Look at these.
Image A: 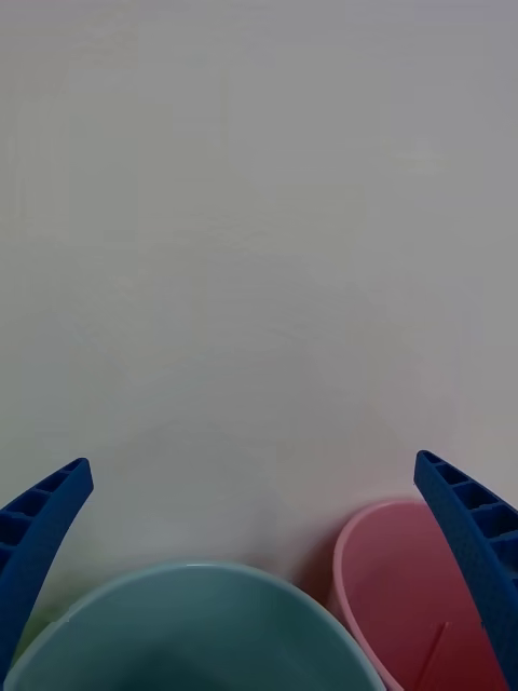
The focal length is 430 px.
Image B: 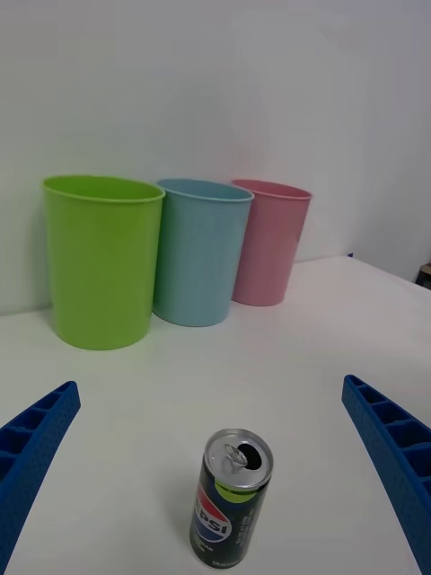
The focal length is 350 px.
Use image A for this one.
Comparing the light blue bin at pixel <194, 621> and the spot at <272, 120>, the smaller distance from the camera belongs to the spot at <272, 120>.
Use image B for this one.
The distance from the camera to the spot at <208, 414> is 17 inches.
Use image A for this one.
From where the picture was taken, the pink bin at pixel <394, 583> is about 13 inches away.
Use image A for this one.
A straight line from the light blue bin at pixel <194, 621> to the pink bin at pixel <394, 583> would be 7 inches long.
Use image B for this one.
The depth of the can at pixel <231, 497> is 10 inches.
